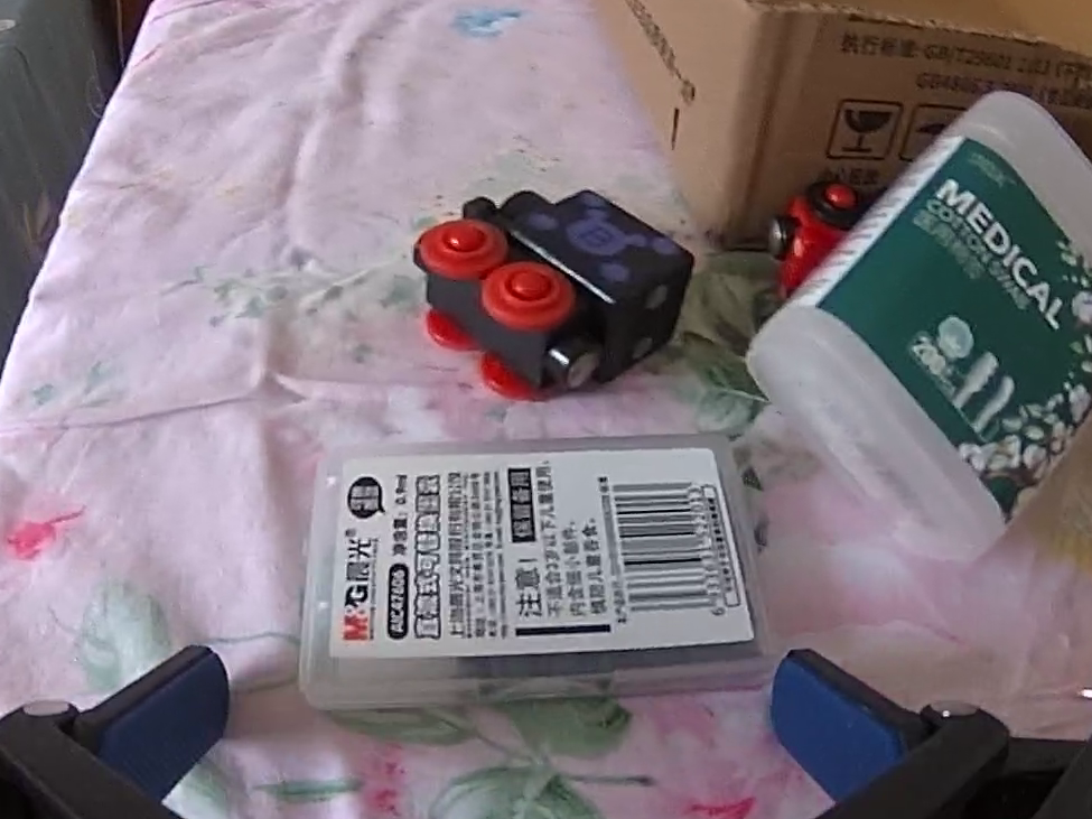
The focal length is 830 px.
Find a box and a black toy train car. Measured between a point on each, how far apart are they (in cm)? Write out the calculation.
Box: at (800, 17), depth ≈ 16.7 cm
Black toy train car: at (569, 290), depth ≈ 17.6 cm
Offset in the image plane ≈ 8.7 cm
Depth offset = 17.6 - 16.7 = 0.9 cm
Distance = √(offset in the image plane² + depth offset²) = √(8.7² + 0.9²) = 8.7 cm
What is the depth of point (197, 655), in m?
0.132
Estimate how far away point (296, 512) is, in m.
0.172
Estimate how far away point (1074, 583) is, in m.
0.161
